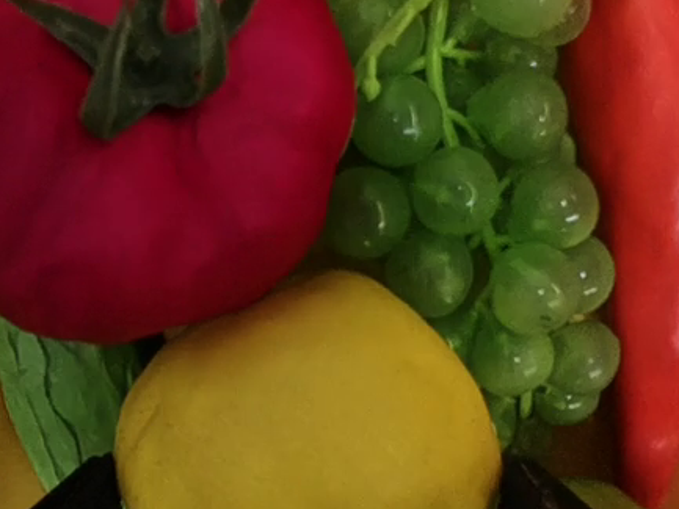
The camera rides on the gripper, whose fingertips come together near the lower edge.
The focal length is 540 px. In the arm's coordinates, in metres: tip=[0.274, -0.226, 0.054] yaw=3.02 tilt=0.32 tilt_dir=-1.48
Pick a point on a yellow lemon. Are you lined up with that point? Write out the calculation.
Yellow lemon: pixel (308, 456)
Going straight down, the gripper lands at: (310, 488)
Offset right in the image ≈ 0.000 m
Offset up in the image ≈ 0.017 m
Image right, in the arm's axes = (cos(yaw), sin(yaw)) = (cos(3.02), sin(3.02)) = (-0.993, 0.121)
Image up, in the arm's axes = (-sin(yaw), cos(yaw)) = (-0.121, -0.993)
Move = offset right × image right + offset up × image up = 0.000 × (-0.993, 0.121) + 0.017 × (-0.121, -0.993) = (-0.002, -0.017) m
Goal = tip + move = (0.274, -0.226) + (-0.002, -0.017) = (0.272, -0.243) m
Length of the move = √((-0.002)² + (-0.017)²) = 0.017 m
Lined up (within 0.02 m)? 0.017 < 0.02, so yes
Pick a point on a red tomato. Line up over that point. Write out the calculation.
Red tomato: pixel (137, 234)
Going straight down, the gripper lands at: (310, 488)
Offset right in the image ≈ -0.022 m
Offset up in the image ≈ 0.053 m
Image right, in the arm's axes = (cos(yaw), sin(yaw)) = (cos(3.02), sin(3.02)) = (-0.993, 0.121)
Image up, in the arm's axes = (-sin(yaw), cos(yaw)) = (-0.121, -0.993)
Move = offset right × image right + offset up × image up = -0.022 × (-0.993, 0.121) + 0.053 × (-0.121, -0.993) = (0.015, -0.055) m
Goal = tip + move = (0.274, -0.226) + (0.015, -0.055) = (0.289, -0.281) m
Length of the move = √(0.015² + (-0.055)²) = 0.057 m
Lined up to begin with (within 0.02 m)? 0.057 ≥ 0.02, so no
